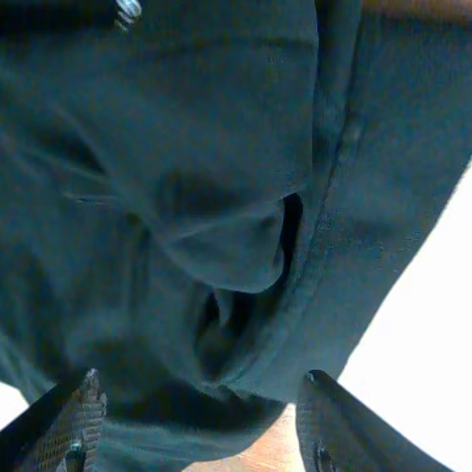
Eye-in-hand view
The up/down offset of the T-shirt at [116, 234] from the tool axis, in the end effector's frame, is 4 cm down.
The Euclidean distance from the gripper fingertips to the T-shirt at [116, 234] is 17 cm.
